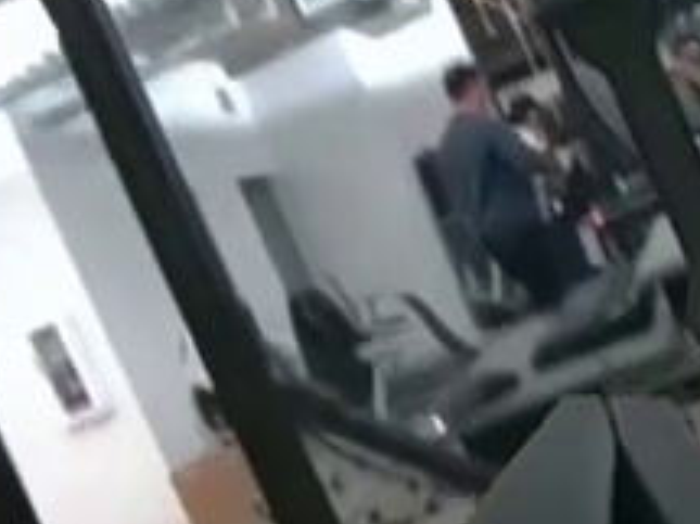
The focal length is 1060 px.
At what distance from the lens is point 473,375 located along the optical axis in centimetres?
134.9

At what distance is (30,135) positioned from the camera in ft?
18.207

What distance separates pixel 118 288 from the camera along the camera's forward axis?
18.462 ft

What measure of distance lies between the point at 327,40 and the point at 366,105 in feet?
1.223

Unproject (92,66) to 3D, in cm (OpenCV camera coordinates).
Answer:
(-18.3, -14.3, 81.4)

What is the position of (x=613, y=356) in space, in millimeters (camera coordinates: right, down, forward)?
(309, 110, 1201)

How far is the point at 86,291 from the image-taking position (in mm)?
5629

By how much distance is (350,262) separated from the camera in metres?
5.228

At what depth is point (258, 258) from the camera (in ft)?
17.296

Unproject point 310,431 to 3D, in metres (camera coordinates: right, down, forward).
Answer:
(-0.027, 0.134, 0.855)

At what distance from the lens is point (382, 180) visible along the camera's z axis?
5.180 meters

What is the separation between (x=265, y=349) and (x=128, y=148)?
0.181m

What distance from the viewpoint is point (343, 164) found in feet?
17.137

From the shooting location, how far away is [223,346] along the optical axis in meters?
0.821
